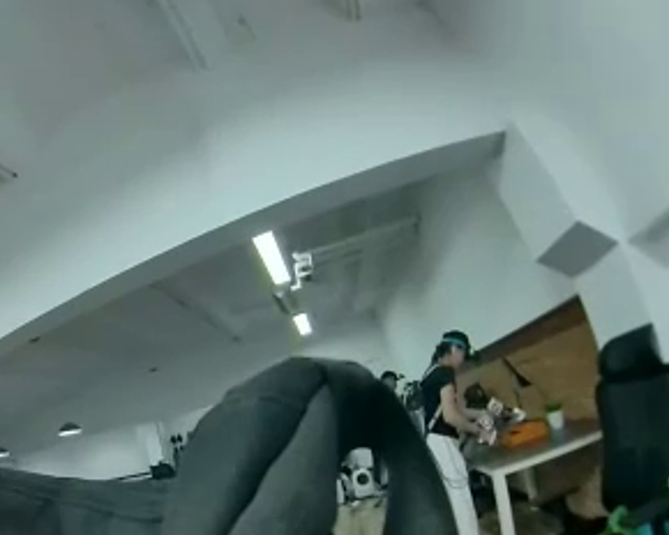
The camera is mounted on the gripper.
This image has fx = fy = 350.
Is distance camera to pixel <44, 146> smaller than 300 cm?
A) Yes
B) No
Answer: A
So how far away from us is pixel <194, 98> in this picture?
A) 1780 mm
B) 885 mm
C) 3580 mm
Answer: A
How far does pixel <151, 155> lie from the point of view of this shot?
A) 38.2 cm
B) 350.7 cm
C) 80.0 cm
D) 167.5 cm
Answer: D
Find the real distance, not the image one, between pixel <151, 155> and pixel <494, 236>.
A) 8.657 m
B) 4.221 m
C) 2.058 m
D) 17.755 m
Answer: C
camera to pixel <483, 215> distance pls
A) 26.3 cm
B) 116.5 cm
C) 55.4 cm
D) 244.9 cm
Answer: D
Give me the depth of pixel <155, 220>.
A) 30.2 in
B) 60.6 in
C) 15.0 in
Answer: B
